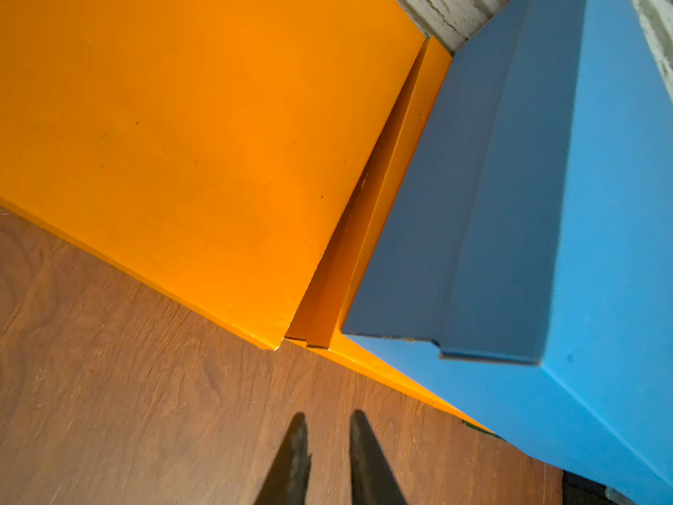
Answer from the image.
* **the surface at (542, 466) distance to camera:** 463 mm
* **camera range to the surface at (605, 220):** 129 mm
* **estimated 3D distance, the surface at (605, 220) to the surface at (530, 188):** 36 mm
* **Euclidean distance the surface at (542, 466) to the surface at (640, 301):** 491 mm
